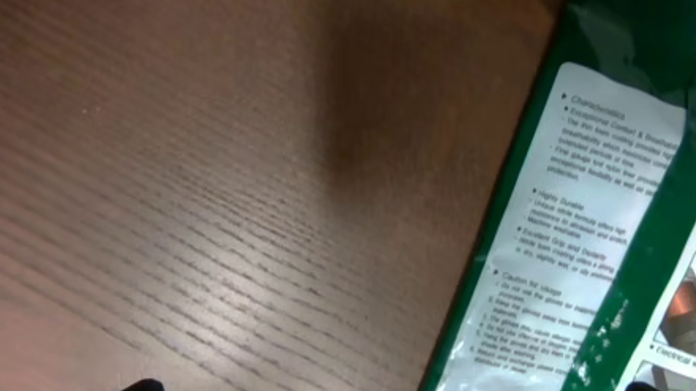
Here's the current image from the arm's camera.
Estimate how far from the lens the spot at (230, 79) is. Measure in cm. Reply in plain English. In this image, the depth of the spot at (230, 79) is roughly 19.3 centimeters.
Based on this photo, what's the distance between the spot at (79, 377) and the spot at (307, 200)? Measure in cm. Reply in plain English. As the crow flies, the spot at (79, 377) to the spot at (307, 200) is 11.9 centimeters.
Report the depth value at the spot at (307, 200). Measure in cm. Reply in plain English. The spot at (307, 200) sits 19.9 centimeters from the camera.
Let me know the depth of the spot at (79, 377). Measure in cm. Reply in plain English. In camera coordinates, the spot at (79, 377) has a depth of 21.2 centimeters.
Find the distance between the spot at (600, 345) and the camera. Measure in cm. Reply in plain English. The photo places the spot at (600, 345) at a depth of 19.2 centimeters.
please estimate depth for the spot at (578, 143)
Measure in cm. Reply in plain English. From the viewpoint of this photo, the spot at (578, 143) is 18.2 centimeters away.
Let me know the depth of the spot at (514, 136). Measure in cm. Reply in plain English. The photo places the spot at (514, 136) at a depth of 19.2 centimeters.
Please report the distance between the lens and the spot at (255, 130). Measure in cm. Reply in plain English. The spot at (255, 130) is at a depth of 19.5 centimeters.
